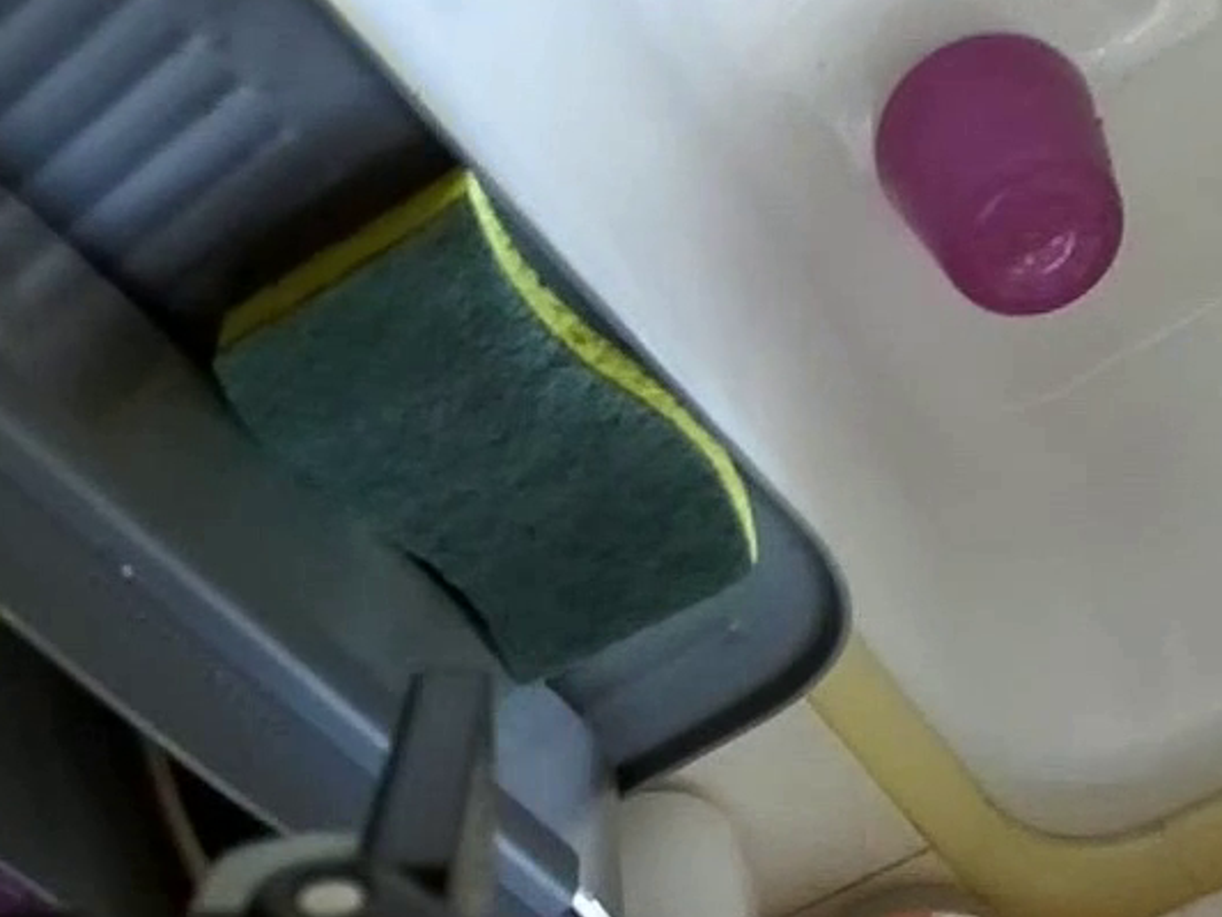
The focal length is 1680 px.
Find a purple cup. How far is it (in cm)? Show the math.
Position in the image: (991, 150)
Opposite edges: (908, 223), (1099, 127)
Span in the image = √((1099 − 908)² + (223 − 127)²) = 214 px
Physical span ≈ 6.6 cm
Distance = focal length × physical span ÷ span in the image = 1680 × 6.6 ÷ 214 = 51.8 cm
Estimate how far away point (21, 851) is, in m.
0.330
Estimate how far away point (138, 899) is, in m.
0.348
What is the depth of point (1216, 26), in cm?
57.5
